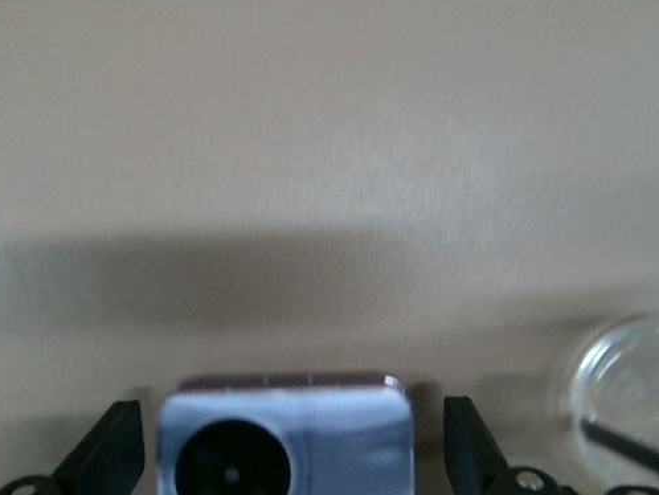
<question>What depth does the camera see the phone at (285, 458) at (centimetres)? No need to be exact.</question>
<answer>15cm</answer>
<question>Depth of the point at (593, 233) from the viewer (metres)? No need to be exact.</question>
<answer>0.17m</answer>
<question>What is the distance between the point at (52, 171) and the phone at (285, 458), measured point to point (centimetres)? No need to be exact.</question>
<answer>11cm</answer>
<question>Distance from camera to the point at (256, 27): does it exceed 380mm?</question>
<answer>no</answer>
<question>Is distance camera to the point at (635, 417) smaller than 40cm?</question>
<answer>yes</answer>
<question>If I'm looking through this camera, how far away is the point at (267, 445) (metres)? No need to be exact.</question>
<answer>0.15m</answer>
